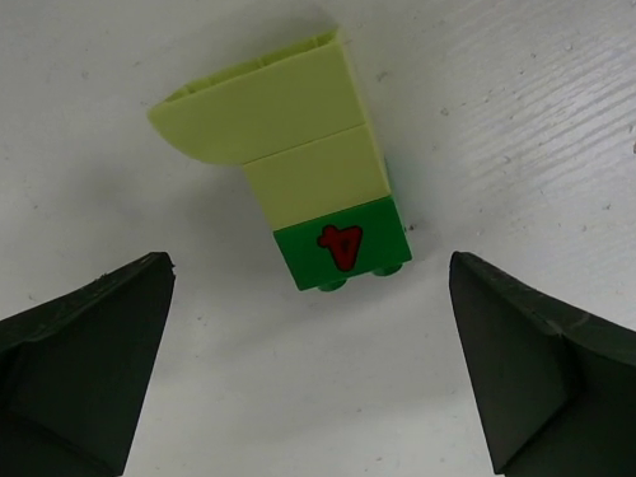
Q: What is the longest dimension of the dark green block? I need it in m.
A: 0.032 m
